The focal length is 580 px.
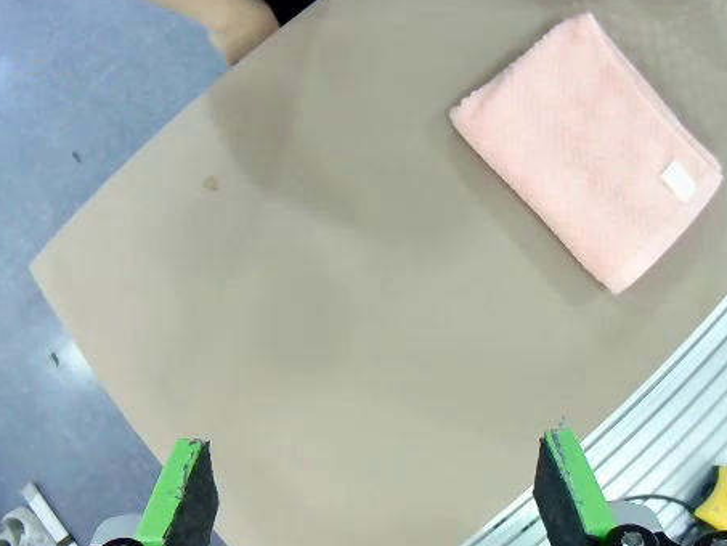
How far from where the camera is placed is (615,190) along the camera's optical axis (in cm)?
56.7

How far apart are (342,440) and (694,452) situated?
1.673 feet

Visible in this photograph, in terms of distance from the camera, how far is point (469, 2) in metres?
0.67

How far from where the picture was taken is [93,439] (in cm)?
155.9

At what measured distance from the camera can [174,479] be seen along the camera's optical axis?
0.12 metres

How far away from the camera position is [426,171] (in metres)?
0.65

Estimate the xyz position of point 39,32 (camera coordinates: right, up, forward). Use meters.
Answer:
(-1.156, 0.859, 1.730)

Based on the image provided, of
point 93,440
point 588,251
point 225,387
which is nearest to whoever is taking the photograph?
point 588,251

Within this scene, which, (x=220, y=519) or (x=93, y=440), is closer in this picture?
(x=220, y=519)

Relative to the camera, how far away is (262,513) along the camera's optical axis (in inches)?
24.29

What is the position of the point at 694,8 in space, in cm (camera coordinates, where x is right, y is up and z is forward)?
(44.2, 36.0, 63.9)

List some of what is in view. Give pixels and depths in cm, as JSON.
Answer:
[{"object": "small white tag", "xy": [679, 182], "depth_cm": 55.9}, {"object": "folded towel", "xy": [583, 151], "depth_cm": 57.9}]

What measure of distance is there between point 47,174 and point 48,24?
22.80 inches

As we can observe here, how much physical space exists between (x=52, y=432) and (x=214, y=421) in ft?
4.15

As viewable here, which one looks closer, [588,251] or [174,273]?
[588,251]

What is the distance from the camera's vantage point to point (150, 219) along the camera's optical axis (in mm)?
668

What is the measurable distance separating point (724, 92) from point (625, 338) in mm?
352

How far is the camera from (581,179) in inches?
22.94
